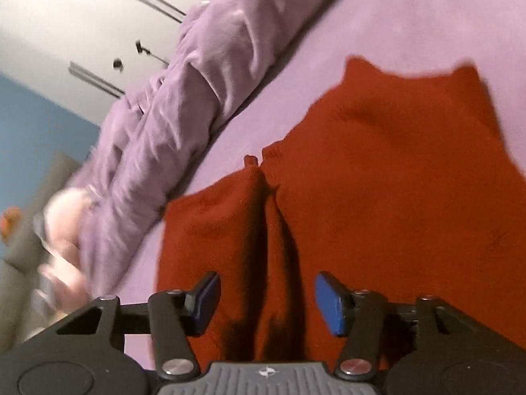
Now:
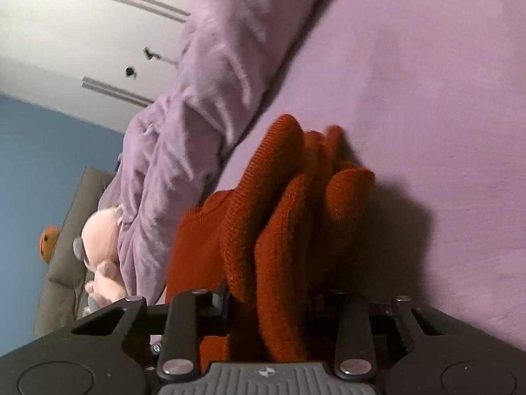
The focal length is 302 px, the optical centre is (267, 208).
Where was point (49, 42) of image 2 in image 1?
[45, 19]
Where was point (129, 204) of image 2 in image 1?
[101, 182]
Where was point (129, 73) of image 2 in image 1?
[116, 65]
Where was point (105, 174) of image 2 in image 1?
[75, 162]
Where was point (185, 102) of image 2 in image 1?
[189, 63]
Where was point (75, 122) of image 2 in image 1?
[54, 107]
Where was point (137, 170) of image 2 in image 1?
[116, 145]
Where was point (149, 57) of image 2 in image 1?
[139, 50]
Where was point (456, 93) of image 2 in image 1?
[490, 27]
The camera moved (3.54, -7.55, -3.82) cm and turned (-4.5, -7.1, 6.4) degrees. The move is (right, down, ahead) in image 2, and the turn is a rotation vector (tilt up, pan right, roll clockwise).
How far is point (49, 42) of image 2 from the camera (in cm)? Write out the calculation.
In image 1: (45, 19)
Lens distortion: too large to triangulate
Depth: about 156.8 cm
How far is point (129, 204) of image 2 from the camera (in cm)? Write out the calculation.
In image 1: (101, 182)
Lens distortion: too large to triangulate
Depth: about 85.9 cm
